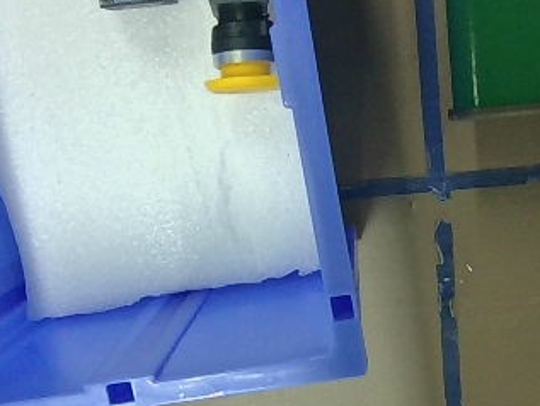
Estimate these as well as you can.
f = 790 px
[request] What's the z-distance of point <447, 139> from the camera? I need it in mm. Leave out the unit.
[reply] 422
[request] Compute the depth of point <14, 62> in camera coordinates. I need it in mm. Leave out the unit.
[reply] 407
[request] How far is point <218, 60> from me, looking through this camera? I need it in mm. Leave out the unit.
[reply] 365
[request] Based on this photo, what's the distance between point <447, 139> and point <9, 67>? I need it in mm. Leave out the unit.
[reply] 227
[request] How far is point <457, 311> from where the picture was taken? I need it in mm. Leave out the unit.
[reply] 437
[request] what depth is point <9, 67> at
I need it in mm. Leave out the unit.
[reply] 408
[request] Depth to point <137, 195>, please. I need it in mm. Leave out the unit.
[reply] 412
